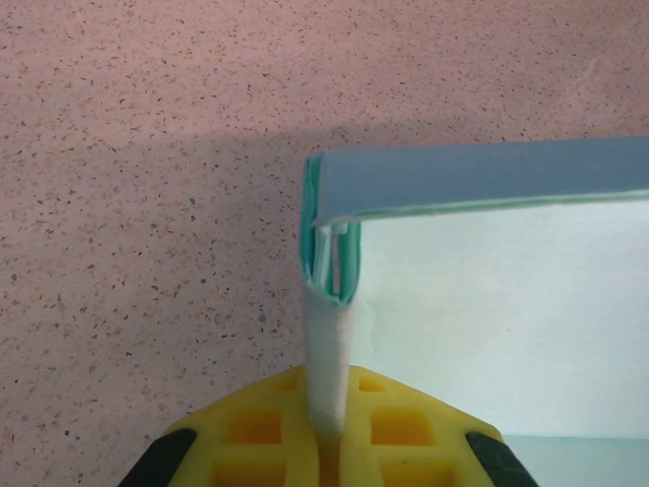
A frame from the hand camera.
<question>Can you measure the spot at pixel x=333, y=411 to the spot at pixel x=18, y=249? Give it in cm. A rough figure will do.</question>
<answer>Around 22 centimetres.</answer>
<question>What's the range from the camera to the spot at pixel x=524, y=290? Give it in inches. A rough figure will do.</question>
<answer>Maybe 5 inches.</answer>
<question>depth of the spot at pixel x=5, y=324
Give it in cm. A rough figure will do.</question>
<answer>The spot at pixel x=5, y=324 sits about 19 centimetres away.</answer>
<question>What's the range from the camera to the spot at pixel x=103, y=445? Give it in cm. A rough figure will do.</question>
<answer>Depth: 18 centimetres.</answer>
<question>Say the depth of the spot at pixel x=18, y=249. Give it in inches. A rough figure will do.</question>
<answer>8 inches.</answer>
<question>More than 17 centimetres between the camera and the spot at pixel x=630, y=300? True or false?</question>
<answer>False.</answer>
